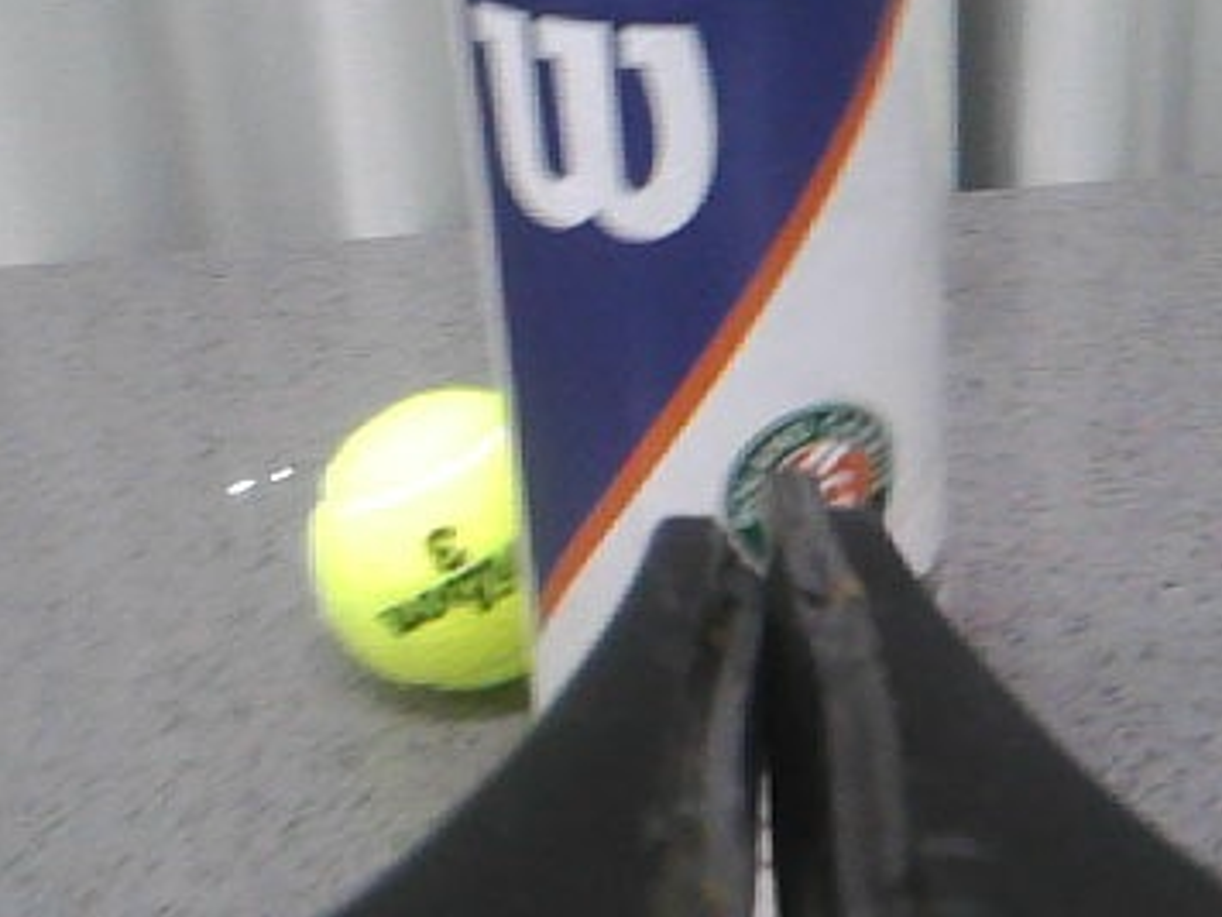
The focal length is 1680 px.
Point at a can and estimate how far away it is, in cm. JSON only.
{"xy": [712, 145], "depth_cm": 22.3}
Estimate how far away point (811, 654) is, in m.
0.099
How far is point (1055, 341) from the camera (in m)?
0.547
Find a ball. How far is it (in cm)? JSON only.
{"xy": [417, 520], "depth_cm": 36.3}
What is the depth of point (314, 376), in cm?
54.7
